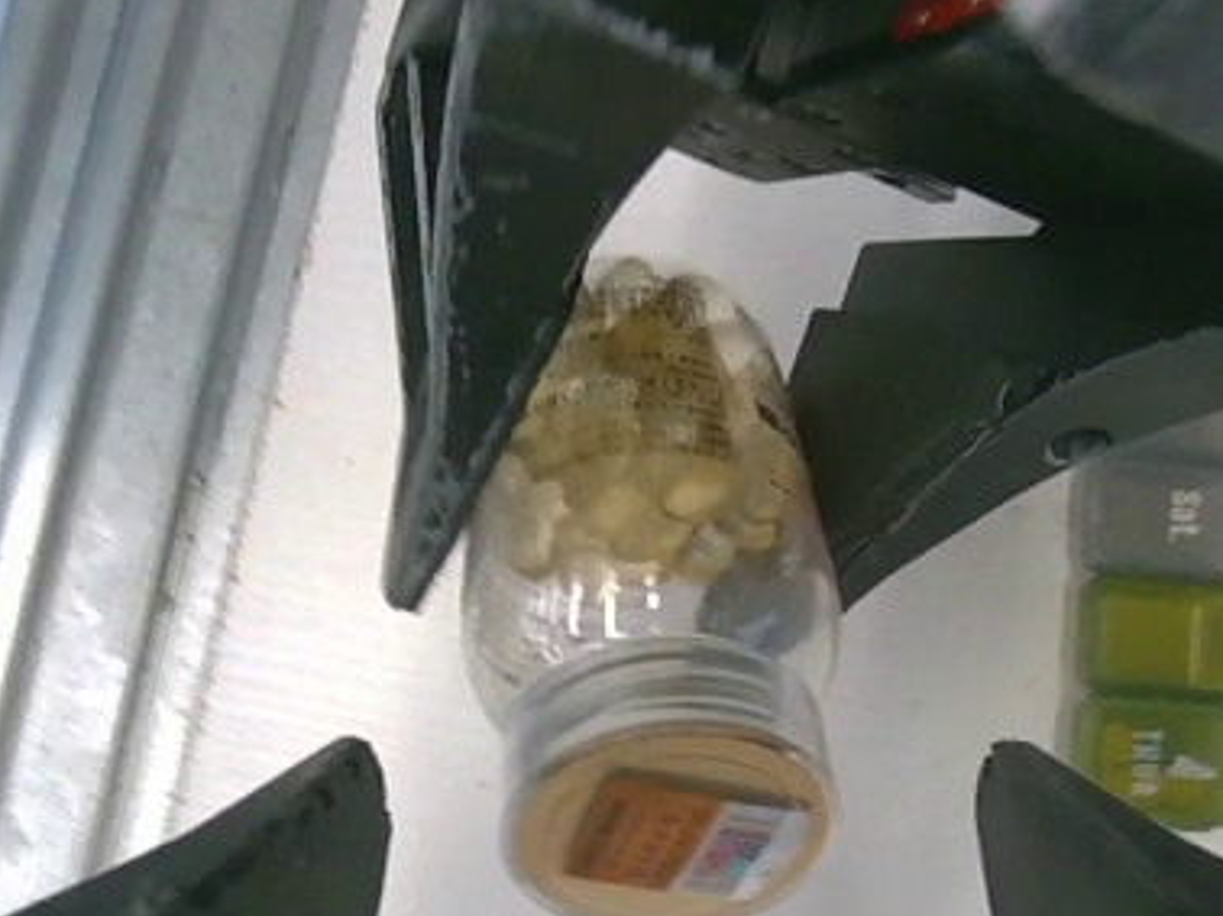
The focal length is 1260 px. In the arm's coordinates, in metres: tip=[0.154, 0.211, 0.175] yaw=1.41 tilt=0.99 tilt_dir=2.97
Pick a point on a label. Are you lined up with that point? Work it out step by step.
Label: at (661, 836)
Where the gripper would land if lowered straight down: (685, 769)
Offset right in the picture ≈ -0.003 m
Offset up in the picture ≈ -0.008 m
Picture right, in the arm's axes = (cos(yaw), sin(yaw)) = (cos(1.41), sin(1.41)) = (0.160, 0.987)
Picture up, in the arm's axes = (-sin(yaw), cos(yaw)) = (-0.987, 0.160)
Move = offset right × picture right + offset up × picture up = -0.003 × (0.160, 0.987) + (-0.008) × (-0.987, 0.160) = (0.007, -0.004) m
Target = tip + move = (0.154, 0.211) + (0.007, -0.004) = (0.161, 0.207) m
Length of the move = √(0.007² + (-0.004)²) = 0.008 m
Lined up (within 0.02 m)? 0.008 < 0.02, so yes
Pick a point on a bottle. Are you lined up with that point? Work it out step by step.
Bottle: at (645, 580)
Where the gripper would land if lowered straight down: (685, 769)
Offset right in the picture ≈ -0.005 m
Offset up in the picture ≈ 0.023 m
Picture right, in the arm's axes = (cos(yaw), sin(yaw)) = (cos(1.41), sin(1.41)) = (0.160, 0.987)
Picture up, in the arm's axes = (-sin(yaw), cos(yaw)) = (-0.987, 0.160)
Move = offset right × picture right + offset up × picture up = -0.005 × (0.160, 0.987) + 0.023 × (-0.987, 0.160) = (-0.024, -0.001) m
Target = tip + move = (0.154, 0.211) + (-0.024, -0.001) = (0.130, 0.210) m
Length of the move = √((-0.024)² + (-0.001)²) = 0.024 m
Lined up (within 0.02 m)? 0.024 ≥ 0.02, so no
